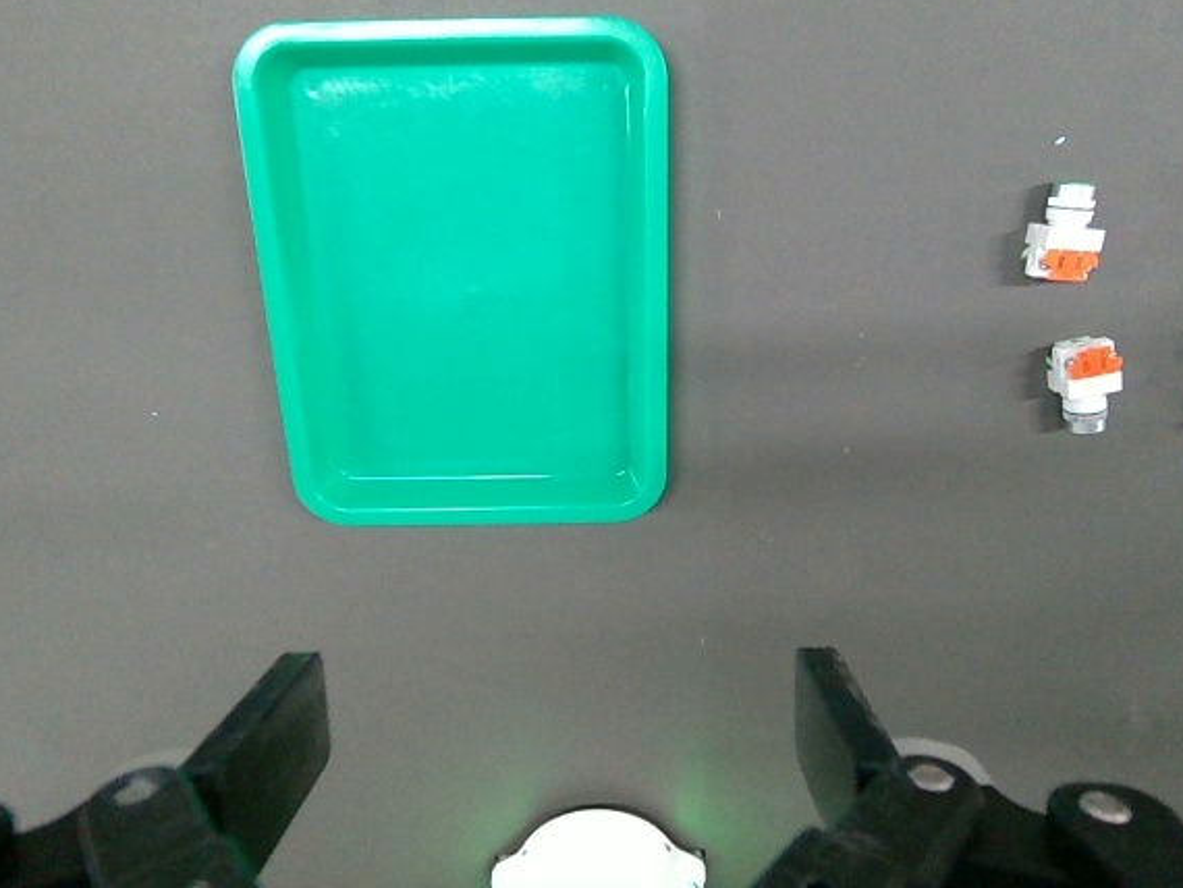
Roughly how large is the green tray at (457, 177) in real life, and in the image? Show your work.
Physical span ≈ 33.3 cm
Edges: (450, 22), (458, 524)
Apparent span = √((458 − 450)² + (524 − 22)²) = 502 px
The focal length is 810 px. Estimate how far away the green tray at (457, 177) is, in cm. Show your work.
Distance = focal length × physical span / apparent span = 810 × 33.3 / 502 = 53.7 cm
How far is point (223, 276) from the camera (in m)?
0.549
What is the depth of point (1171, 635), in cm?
64.4
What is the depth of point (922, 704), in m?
0.664
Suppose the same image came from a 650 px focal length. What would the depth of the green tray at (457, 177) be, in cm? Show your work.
Distance = focal length × physical span / apparent span = 650 × 33.3 / 502 = 43.1 cm
